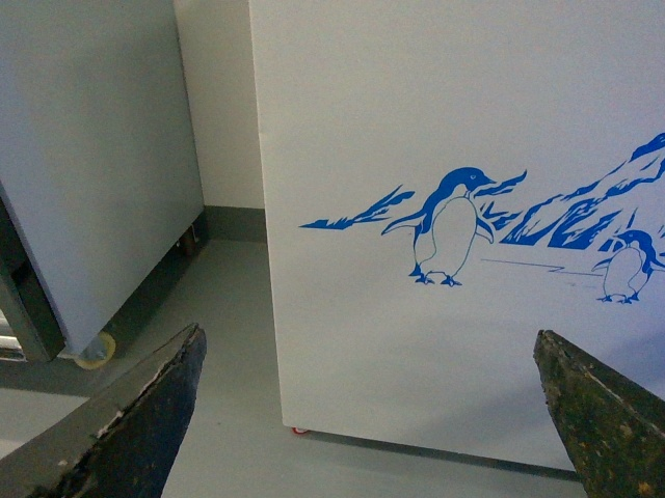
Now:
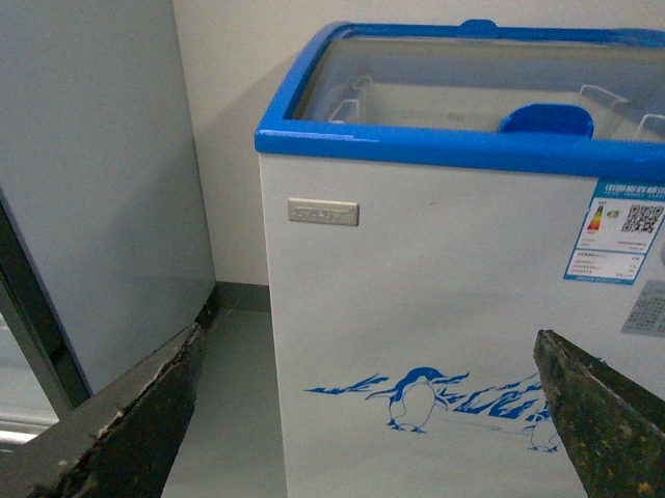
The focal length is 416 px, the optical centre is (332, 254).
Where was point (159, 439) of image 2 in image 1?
on the gripper
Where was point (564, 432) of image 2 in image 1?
on the gripper
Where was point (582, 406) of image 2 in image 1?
on the gripper
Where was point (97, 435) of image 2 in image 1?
on the gripper
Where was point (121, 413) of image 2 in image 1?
on the gripper
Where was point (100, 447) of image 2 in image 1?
on the gripper
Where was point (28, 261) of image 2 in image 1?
[36, 275]
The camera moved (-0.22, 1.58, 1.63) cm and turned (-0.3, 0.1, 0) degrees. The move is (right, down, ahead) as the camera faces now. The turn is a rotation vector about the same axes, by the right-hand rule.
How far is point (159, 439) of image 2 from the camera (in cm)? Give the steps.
Same point in image 1: it moves with the camera, so can't triangulate
Depth by eye ≈ 7.9 cm
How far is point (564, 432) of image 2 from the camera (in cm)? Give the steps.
Same point in image 1: it moves with the camera, so can't triangulate
Depth by eye ≈ 9.0 cm
